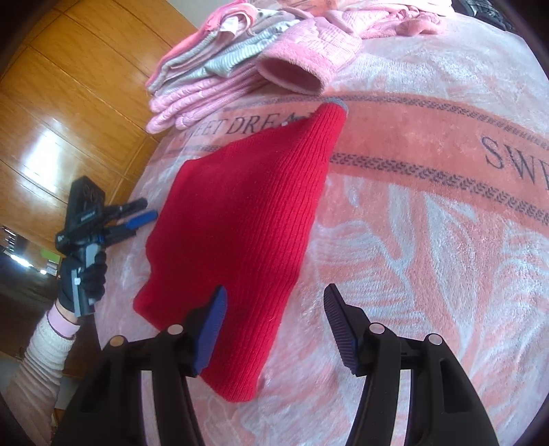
Query: Are the camera and the surface at [256, 131] more than 50 cm apart? Answer yes or no.
Result: no
Query: Estimate the distance that separates the surface at [248, 90] and the surface at [213, 94]. Reply in plain English.
Result: Straight line: 8.0 cm.
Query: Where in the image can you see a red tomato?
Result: I can't tell, because I don't see any red tomato.
Query: I'm trying to figure out if the pink blanket at pixel [429, 240] or the surface at [139, 258] is closer to the camera. Which? Reply in plain English.
Result: The pink blanket at pixel [429, 240] is nearer.
